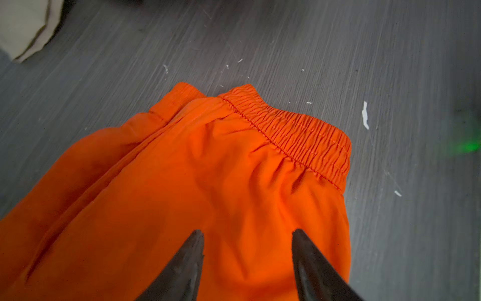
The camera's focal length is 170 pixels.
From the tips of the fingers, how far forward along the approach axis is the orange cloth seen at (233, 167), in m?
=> 0.071 m
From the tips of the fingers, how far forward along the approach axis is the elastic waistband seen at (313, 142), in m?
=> 0.092 m
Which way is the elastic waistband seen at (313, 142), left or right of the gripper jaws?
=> right
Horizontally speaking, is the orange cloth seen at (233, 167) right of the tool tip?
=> no
